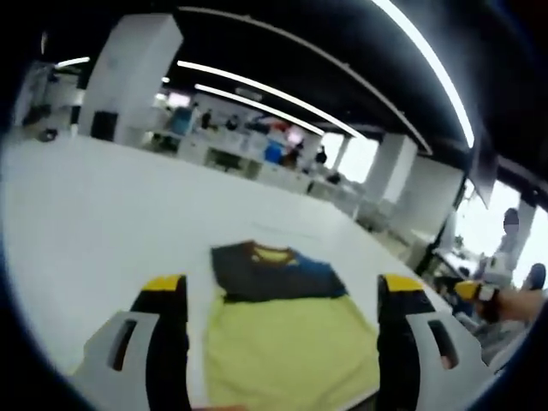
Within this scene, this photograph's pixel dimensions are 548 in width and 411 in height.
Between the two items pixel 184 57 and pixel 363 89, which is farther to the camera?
pixel 184 57

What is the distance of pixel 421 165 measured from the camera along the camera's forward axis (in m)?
4.142

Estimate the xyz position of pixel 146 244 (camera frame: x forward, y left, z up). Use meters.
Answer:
(0.309, 0.292, -0.096)

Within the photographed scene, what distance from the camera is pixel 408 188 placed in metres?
4.446

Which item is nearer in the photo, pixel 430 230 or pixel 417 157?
pixel 430 230

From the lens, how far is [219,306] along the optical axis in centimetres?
25.4

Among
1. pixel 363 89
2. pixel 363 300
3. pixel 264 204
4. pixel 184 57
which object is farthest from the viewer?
pixel 184 57

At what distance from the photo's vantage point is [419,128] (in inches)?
122.64

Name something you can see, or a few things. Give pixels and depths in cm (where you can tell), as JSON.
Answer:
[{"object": "folded garment", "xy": [278, 317], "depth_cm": 28.5}, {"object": "white table", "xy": [103, 205]}]

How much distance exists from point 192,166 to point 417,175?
5.639m

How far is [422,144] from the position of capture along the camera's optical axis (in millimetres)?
3525

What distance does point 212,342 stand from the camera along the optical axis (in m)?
0.188

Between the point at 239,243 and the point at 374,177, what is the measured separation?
4755mm

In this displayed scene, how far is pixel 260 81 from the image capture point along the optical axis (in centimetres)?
445.7

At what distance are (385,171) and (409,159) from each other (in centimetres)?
83.1

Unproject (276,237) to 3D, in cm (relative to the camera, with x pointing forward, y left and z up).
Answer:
(59.0, 1.6, -12.2)

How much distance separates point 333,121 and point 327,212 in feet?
17.532

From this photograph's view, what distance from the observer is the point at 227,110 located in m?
6.513
